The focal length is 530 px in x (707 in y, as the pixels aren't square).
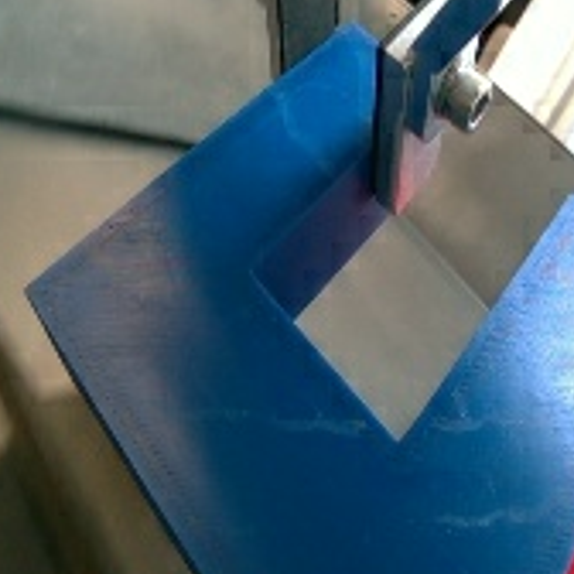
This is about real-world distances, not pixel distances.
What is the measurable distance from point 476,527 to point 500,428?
0.85 inches

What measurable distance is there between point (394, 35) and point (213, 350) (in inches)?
3.48

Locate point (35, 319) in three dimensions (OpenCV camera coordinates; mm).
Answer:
(-95, 9, 210)

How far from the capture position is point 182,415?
144 mm

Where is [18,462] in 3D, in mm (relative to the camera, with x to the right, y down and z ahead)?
(-81, 40, 169)

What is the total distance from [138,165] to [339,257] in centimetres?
18.3

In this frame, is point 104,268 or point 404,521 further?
point 104,268

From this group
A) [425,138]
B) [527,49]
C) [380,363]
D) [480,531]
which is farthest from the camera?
[527,49]

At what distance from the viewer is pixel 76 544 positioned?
0.123m

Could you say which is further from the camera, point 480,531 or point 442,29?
point 442,29

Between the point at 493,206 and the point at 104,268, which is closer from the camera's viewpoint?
the point at 104,268

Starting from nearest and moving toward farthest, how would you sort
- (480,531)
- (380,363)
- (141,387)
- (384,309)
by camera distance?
(480,531) → (141,387) → (380,363) → (384,309)

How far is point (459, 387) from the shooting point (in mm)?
145

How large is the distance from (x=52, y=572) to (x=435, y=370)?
284 millimetres

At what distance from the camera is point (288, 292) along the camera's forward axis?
18.2cm

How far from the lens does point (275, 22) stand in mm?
203

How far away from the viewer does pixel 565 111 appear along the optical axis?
2.023 feet

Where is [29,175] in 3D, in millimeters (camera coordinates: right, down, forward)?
(-126, -41, 265)

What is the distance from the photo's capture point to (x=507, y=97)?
0.560 m

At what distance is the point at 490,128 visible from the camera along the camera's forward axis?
1.857ft

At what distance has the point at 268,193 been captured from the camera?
179mm

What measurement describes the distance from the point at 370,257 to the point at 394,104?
297mm

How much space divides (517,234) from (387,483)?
47.4 centimetres
